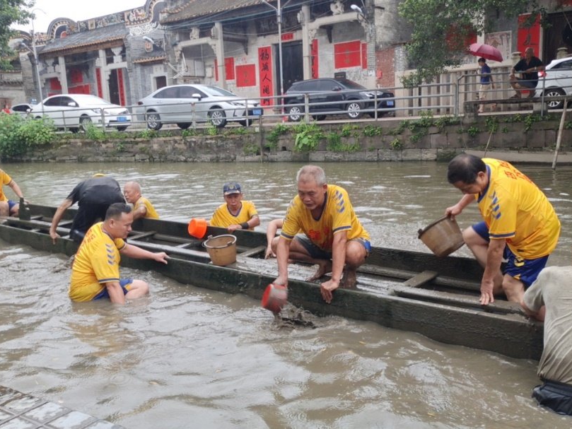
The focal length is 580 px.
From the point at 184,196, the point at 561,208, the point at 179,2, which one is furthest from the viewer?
the point at 179,2

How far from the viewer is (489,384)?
3955mm

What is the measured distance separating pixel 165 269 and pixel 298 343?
94.2 inches

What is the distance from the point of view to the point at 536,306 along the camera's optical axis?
3899 mm

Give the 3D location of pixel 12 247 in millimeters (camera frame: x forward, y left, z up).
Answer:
(8712, 4106, -488)

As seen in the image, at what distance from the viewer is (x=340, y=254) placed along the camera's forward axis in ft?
15.9

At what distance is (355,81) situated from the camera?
22950 mm

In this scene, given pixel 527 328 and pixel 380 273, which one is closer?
pixel 527 328

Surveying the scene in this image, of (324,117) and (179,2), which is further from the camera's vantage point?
(179,2)

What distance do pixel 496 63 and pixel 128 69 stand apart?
1910 cm

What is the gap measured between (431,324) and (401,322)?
0.27 meters

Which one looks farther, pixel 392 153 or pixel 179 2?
pixel 179 2

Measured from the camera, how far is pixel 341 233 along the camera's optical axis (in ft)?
15.8

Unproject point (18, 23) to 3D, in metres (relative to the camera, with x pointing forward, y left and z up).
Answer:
(28.32, 13.07, 9.31)

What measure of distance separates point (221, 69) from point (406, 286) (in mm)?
22447

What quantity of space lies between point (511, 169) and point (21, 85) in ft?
120

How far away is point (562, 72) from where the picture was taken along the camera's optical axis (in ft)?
49.0

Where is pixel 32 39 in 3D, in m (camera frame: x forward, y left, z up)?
(32.97, 14.37, 9.91)

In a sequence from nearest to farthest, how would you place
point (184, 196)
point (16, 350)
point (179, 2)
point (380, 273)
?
point (16, 350) → point (380, 273) → point (184, 196) → point (179, 2)

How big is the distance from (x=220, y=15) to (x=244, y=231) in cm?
1972

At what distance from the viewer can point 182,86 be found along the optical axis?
2068 cm

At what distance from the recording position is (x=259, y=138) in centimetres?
1825

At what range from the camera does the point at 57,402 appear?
3.85m
